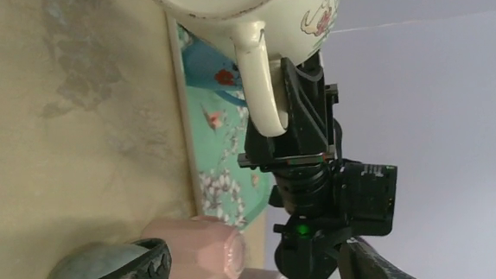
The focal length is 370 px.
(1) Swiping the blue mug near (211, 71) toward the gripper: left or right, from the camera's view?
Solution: Right.
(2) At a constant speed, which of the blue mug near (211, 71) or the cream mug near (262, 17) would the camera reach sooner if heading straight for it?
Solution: The cream mug.
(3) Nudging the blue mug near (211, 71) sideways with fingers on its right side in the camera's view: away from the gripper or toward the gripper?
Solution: Away from the gripper.
